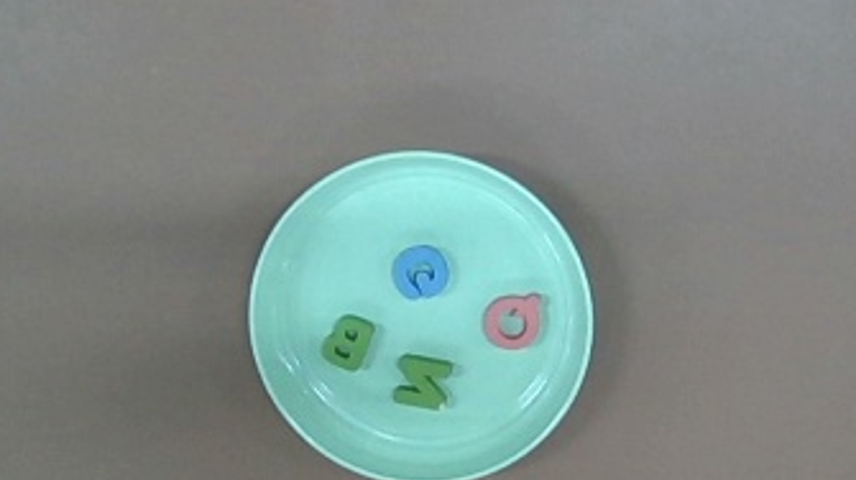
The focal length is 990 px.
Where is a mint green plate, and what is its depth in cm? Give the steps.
Location: (422, 317)
Endpoints: (300, 197), (540, 437)
Span in pixels = sqrt((540 - 300)**2 + (437 - 197)**2) = 339 px
Actual span ~ 19.7 cm
Depth = focal length * actual span / span in pixels = 990 * 19.7 / 339 = 57.5 cm
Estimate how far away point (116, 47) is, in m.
0.58
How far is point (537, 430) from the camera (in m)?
0.58
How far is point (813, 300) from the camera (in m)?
0.59
